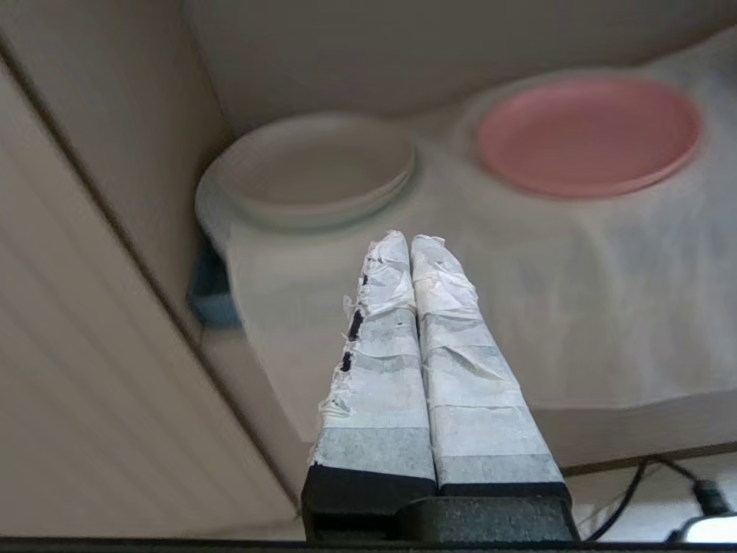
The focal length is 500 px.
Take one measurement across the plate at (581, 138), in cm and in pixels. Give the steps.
True size: about 20.3 cm
Endpoints: (476, 153), (700, 122)
Size in pixels = sqrt((700 - 476)^2 + (153 - 122)^2) = 226 px
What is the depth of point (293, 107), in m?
0.680
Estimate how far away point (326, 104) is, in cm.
67.7
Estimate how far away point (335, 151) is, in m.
0.551
